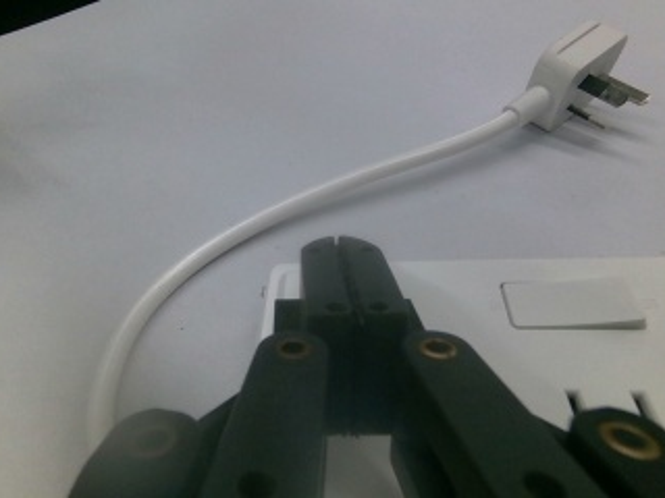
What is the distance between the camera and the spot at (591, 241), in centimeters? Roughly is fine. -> It's 16cm away.
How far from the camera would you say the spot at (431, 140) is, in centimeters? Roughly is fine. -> 21cm or so.
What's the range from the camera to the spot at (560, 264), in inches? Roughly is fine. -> Roughly 5in from the viewpoint.
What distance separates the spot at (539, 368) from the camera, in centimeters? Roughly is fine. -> Approximately 10cm.
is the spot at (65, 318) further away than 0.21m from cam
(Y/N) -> N.
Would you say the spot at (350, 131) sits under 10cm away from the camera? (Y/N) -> N.
